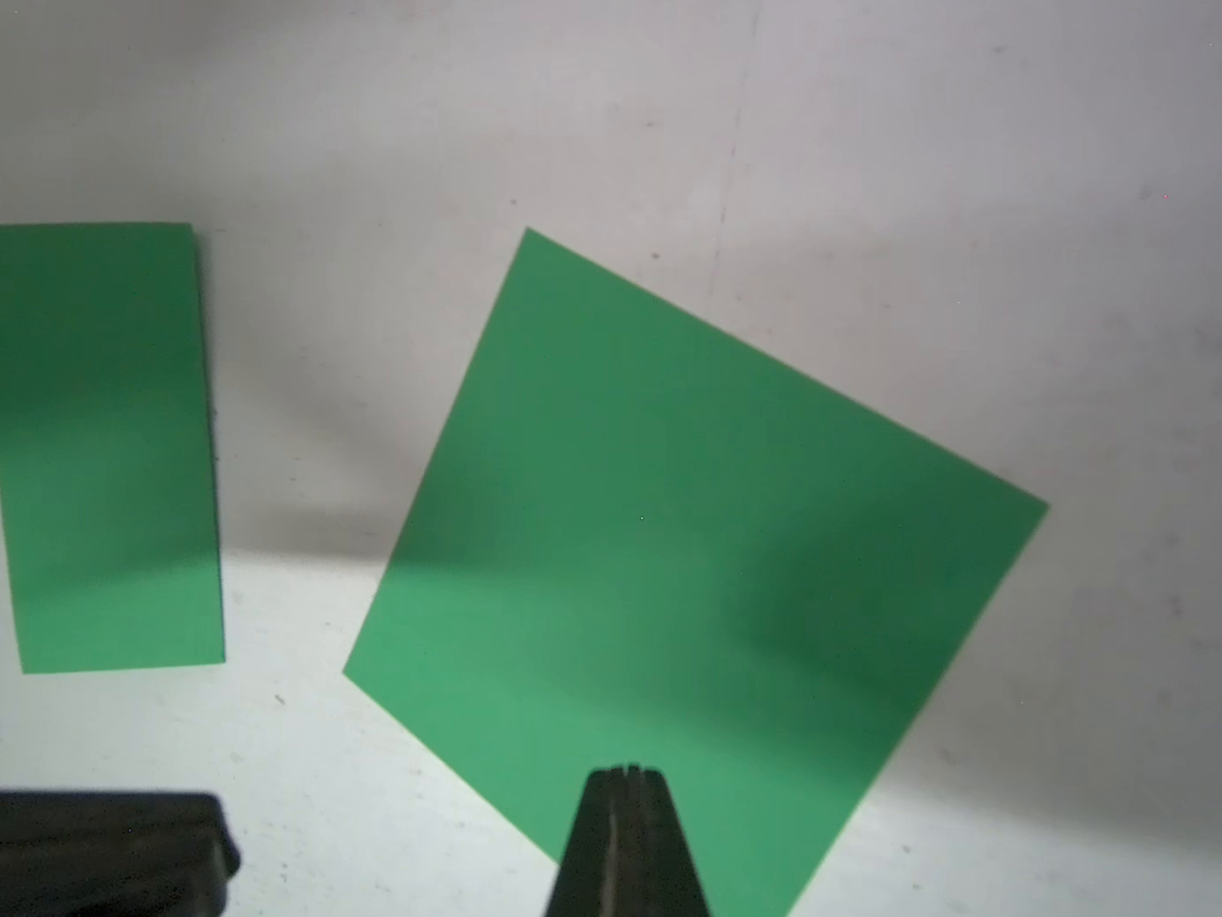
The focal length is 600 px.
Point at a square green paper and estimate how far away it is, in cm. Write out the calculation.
Position in the image: (692, 575)
Edges: (420, 485), (896, 742)
Span in the image = √((896 − 420)² + (742 − 485)²) = 541 px
Real span ≈ 11.7 cm
Distance from the camera = focal length × real span ÷ span in the image = 600 × 11.7 ÷ 541 = 13.0 cm
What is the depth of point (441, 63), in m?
0.14
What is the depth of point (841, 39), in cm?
11.2
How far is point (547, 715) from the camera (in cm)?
14.0
